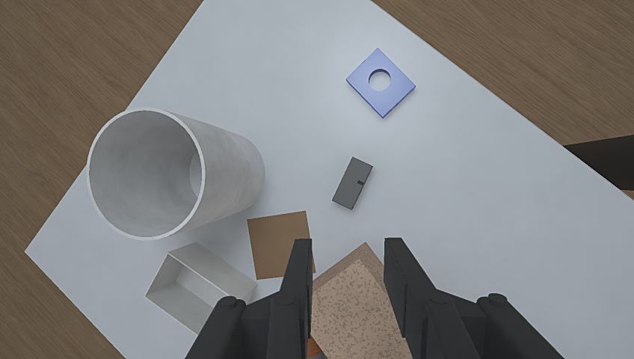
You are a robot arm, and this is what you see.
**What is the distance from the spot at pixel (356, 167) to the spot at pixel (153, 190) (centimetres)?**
approx. 24.4 centimetres

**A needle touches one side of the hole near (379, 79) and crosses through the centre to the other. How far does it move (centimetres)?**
approx. 2.7 centimetres

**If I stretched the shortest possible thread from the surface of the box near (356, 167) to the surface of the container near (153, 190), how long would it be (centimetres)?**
approx. 9.6 centimetres

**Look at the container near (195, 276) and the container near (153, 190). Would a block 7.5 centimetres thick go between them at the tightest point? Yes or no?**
no

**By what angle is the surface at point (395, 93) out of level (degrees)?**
approx. 0°

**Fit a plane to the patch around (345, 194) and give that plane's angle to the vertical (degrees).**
approx. 90°

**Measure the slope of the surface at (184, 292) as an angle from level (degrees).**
approx. 89°

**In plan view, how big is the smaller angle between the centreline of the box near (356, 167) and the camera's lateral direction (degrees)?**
approx. 65°

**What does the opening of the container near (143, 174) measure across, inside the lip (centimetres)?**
approx. 11.6 centimetres

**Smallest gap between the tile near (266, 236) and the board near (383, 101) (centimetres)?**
approx. 15.5 centimetres

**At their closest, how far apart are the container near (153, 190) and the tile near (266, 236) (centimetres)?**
approx. 1.4 centimetres

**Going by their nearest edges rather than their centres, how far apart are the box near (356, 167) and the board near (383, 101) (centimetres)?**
approx. 5.9 centimetres

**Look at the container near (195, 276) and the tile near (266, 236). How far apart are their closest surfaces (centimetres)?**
approx. 0.4 centimetres

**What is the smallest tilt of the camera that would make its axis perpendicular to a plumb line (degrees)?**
approx. 79°

